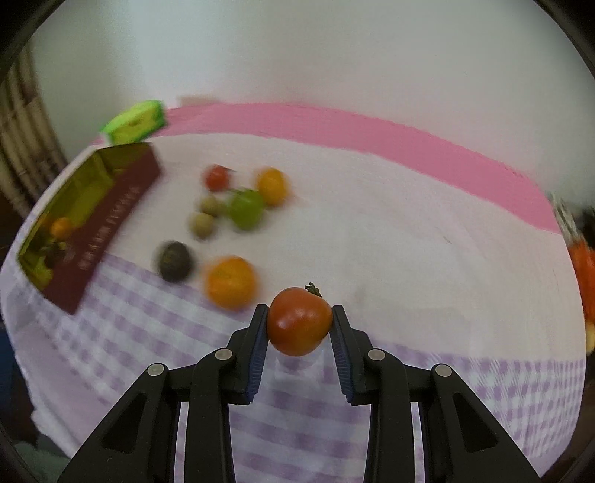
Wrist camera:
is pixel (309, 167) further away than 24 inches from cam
No.
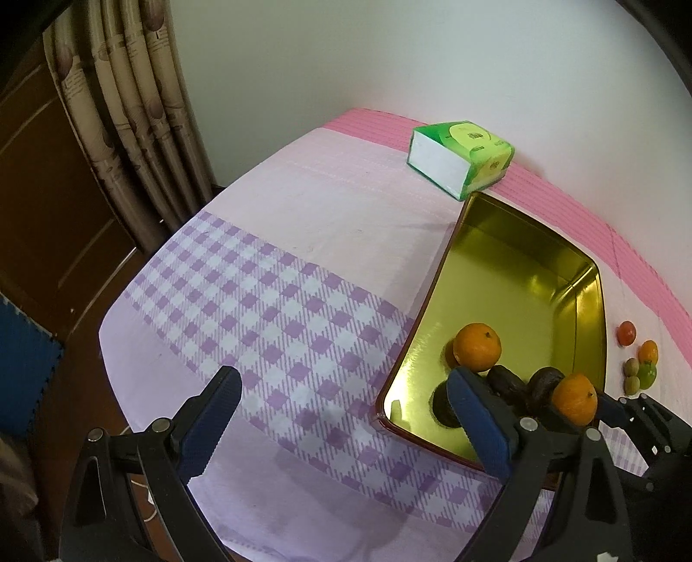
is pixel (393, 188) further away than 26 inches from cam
No.
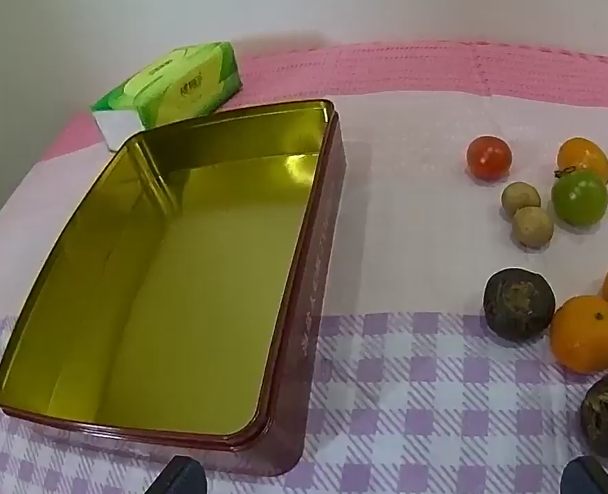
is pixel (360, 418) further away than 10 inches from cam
No.
